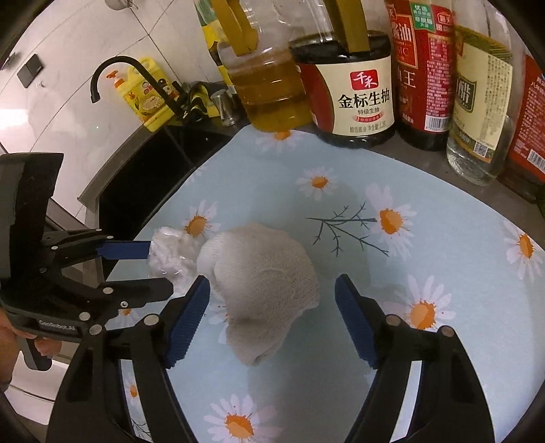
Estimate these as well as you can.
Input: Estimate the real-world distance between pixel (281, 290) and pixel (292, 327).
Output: 4.2 centimeters.
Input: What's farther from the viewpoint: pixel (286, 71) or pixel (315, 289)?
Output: Pixel (286, 71).
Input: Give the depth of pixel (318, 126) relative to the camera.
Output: 20.3 centimeters.
